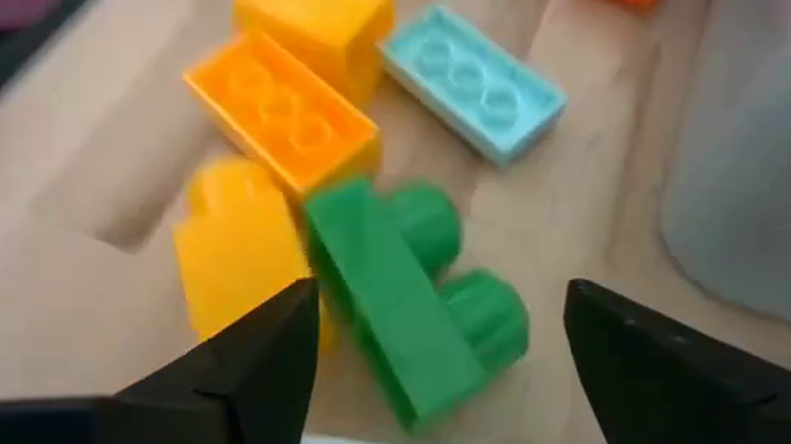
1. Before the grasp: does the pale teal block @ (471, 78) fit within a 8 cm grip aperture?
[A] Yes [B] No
[A] Yes
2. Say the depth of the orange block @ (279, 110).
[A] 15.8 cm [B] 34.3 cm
[A] 15.8 cm
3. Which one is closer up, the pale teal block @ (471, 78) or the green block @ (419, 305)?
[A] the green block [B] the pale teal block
[A] the green block
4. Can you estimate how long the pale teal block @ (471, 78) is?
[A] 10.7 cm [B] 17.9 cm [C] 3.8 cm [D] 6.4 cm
[D] 6.4 cm
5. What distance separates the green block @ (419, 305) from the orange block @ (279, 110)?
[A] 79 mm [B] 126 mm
[A] 79 mm
